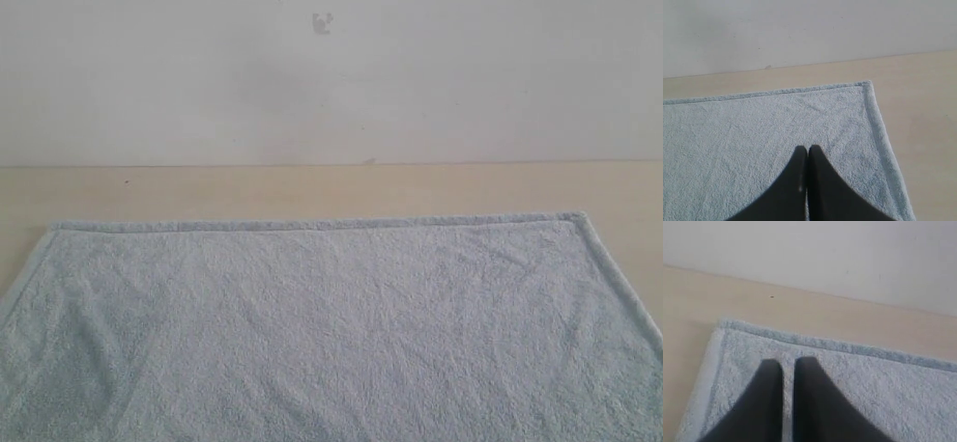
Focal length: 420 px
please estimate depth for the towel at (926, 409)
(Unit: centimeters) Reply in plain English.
The depth is 47.9cm.

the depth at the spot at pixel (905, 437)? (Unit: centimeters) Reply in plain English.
Depth: 43.4cm.

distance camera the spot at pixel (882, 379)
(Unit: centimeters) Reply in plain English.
It's 51.1cm away.

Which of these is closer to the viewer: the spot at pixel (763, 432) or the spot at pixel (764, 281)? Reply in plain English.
Going with the spot at pixel (763, 432).

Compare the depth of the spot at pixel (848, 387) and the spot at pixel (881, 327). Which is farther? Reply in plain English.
The farther one is the spot at pixel (881, 327).

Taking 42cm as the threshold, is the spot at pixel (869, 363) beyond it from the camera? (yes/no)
yes

